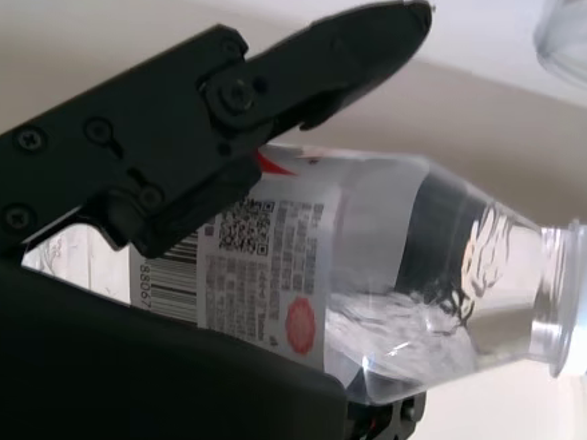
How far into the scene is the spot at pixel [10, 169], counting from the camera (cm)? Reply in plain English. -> 7.0 centimeters, roughly.
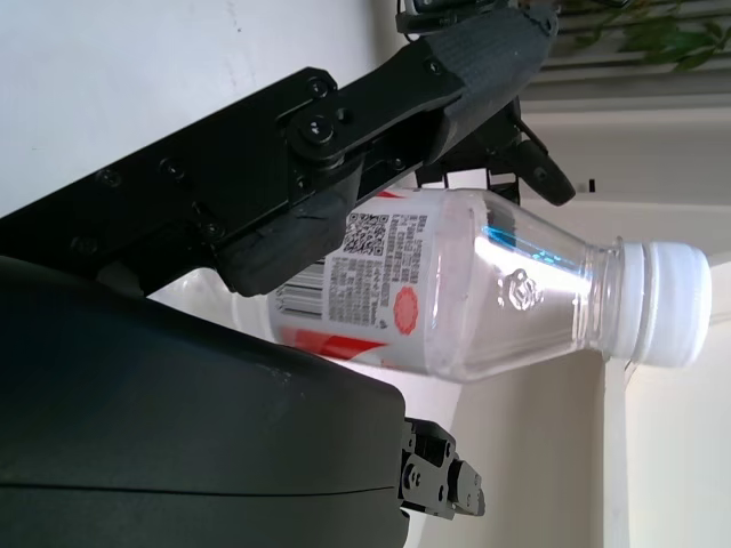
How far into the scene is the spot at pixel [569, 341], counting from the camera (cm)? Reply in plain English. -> 11.1 centimeters, roughly.
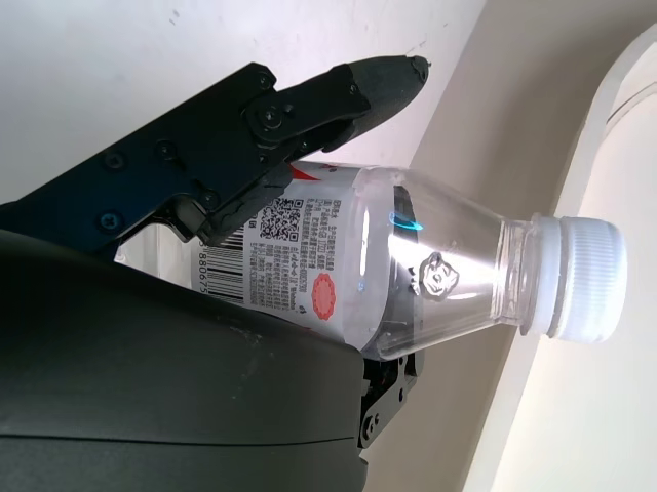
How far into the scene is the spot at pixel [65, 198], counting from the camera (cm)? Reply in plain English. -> 6.6 centimeters, roughly.
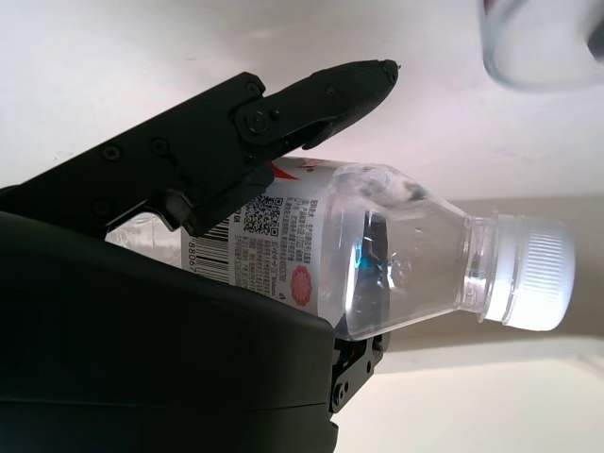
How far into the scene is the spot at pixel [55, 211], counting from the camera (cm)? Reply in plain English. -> 6.5 centimeters, roughly.
